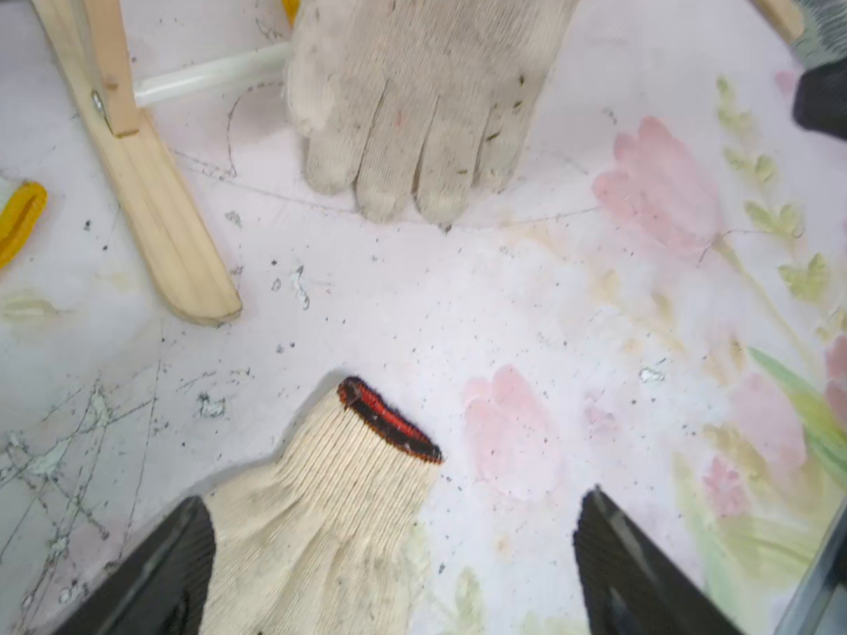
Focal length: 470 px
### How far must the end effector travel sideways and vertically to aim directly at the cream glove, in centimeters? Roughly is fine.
left by 4; down by 11

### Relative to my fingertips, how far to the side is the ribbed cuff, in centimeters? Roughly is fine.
left by 1

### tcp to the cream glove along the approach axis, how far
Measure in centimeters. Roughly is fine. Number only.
7

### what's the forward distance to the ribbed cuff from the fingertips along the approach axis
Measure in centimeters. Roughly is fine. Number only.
10

